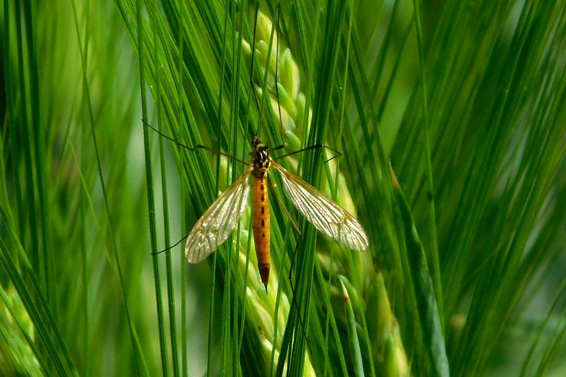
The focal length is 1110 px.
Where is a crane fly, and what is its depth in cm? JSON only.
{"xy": [259, 212], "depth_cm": 19.6}
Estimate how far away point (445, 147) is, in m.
0.206
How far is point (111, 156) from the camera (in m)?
0.235
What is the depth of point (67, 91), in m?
0.241
